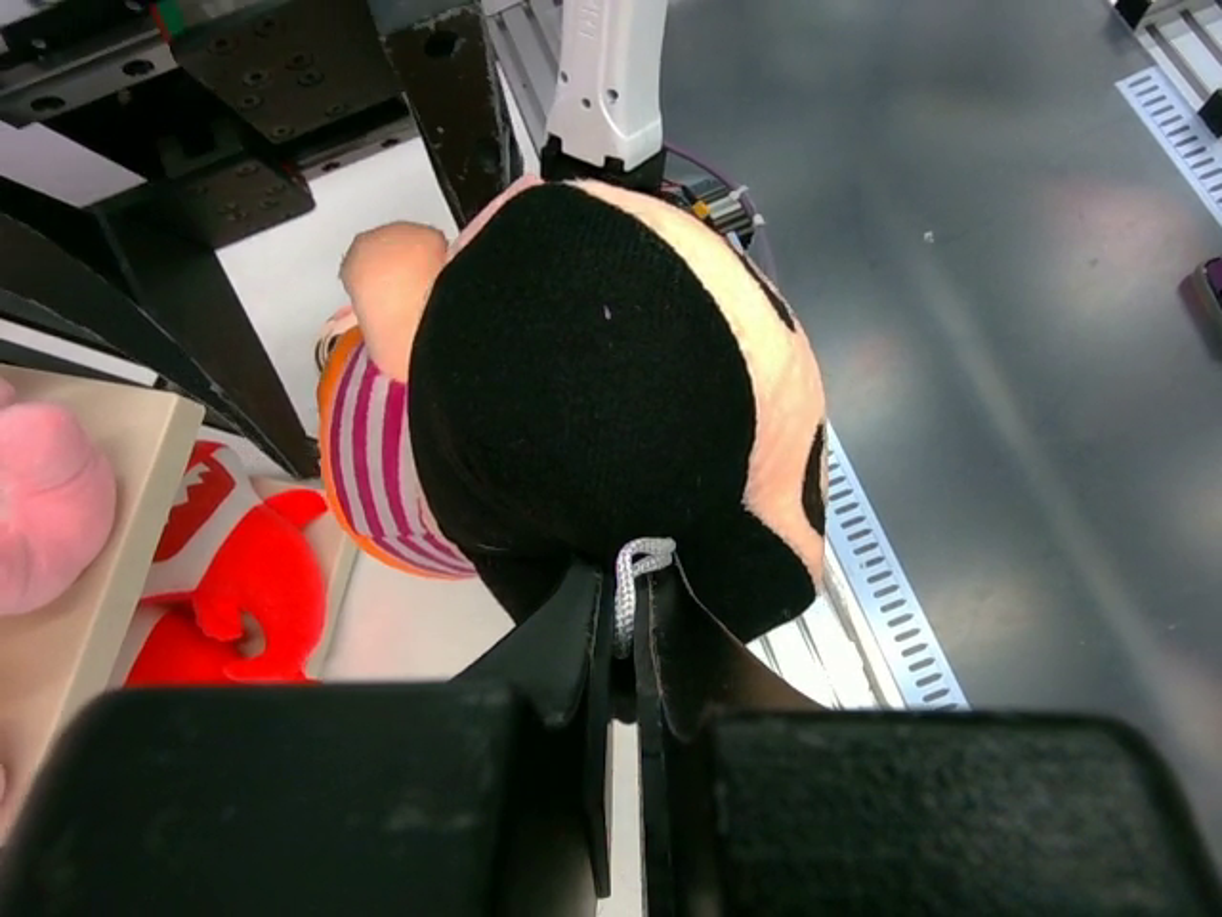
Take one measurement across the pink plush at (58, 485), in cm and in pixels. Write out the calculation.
Physical size ≈ 9.0 cm
Opposite edges: (58, 405), (58, 595)
Size in the image = 595 − 405 = 190 px
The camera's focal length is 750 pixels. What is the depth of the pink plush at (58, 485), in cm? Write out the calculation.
Distance from the camera = focal length × physical size / size in the image = 750 × 9.0 / 190 = 35.5 cm
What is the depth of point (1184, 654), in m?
0.50
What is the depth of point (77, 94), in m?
0.15
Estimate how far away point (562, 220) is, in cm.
12.6
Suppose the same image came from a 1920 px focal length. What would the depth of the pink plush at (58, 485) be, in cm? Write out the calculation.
Distance from the camera = focal length × physical size / size in the image = 1920 × 9.0 / 190 = 90.9 cm
